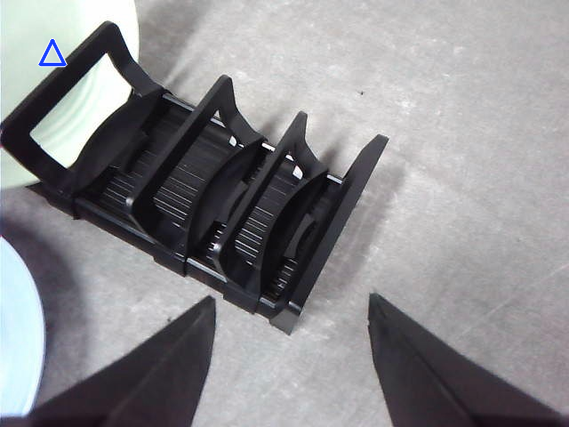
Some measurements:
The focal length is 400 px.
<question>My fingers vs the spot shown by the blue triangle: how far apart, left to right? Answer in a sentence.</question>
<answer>Laterally, the spot shown by the blue triangle lies away from the gripper tips by 190 millimetres to the left.</answer>
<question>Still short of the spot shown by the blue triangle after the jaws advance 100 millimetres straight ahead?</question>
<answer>Yes.</answer>
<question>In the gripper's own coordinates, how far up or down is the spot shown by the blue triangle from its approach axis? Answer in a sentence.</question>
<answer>For the arm to point straight at the spot shown by the blue triangle, its up/down shift in the gripper's own frame is 75 millimetres up.</answer>
